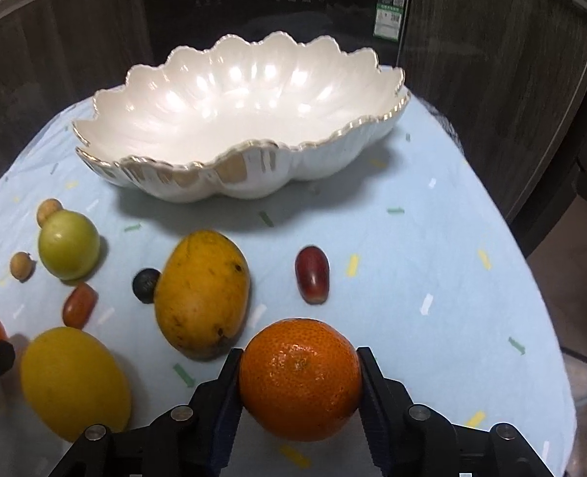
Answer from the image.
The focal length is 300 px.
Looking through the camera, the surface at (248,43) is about 31.3 cm away.
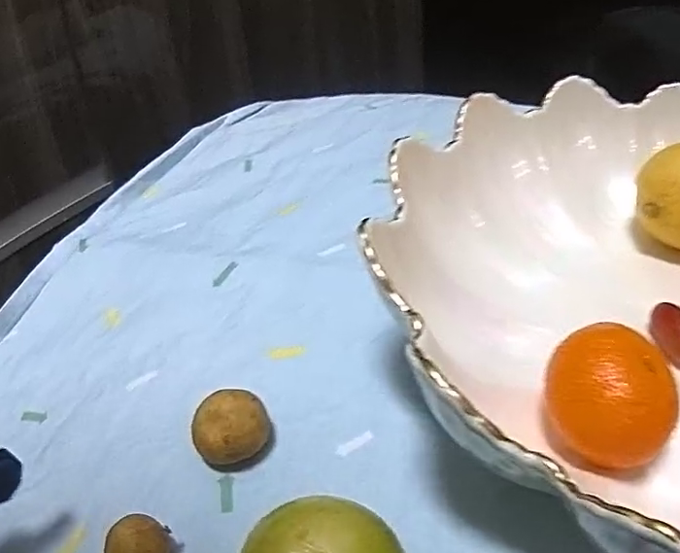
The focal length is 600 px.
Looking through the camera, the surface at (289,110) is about 44.1 cm away.
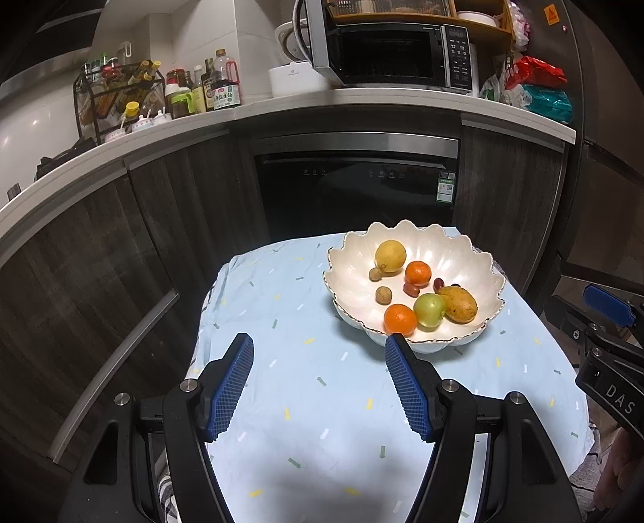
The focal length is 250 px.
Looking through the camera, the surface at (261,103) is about 53.2 cm away.
